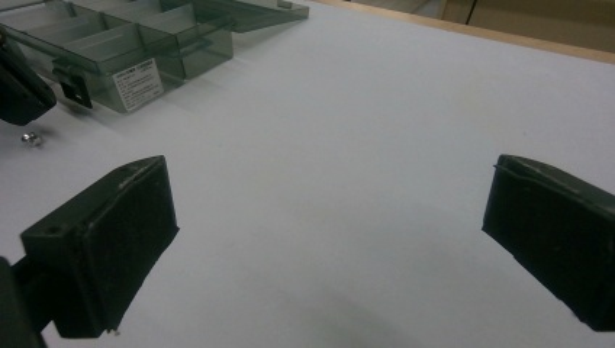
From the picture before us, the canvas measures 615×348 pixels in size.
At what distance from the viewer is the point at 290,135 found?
224 millimetres

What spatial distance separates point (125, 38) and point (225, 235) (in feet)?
0.663

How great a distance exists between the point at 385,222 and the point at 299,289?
0.059 m

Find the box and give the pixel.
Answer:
[131, 51]

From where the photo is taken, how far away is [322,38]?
0.352 meters

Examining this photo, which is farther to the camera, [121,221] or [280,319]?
[280,319]

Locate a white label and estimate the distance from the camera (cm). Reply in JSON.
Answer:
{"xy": [138, 83], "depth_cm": 23.0}

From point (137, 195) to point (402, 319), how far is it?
0.115 meters

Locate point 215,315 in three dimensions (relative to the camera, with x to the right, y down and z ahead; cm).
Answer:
(-3.9, 6.0, 13.3)

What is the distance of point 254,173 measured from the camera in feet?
0.642

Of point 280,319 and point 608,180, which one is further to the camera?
point 608,180

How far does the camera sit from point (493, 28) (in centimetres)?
130.1

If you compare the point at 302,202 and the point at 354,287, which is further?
the point at 302,202

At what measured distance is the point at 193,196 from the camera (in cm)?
18.1

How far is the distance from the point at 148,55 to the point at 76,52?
0.055 meters

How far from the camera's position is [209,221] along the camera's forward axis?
16.9 cm

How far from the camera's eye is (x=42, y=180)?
0.611ft

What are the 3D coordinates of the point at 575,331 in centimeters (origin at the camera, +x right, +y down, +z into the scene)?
(11.1, 6.5, 13.0)

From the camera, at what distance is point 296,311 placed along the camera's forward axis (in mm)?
135
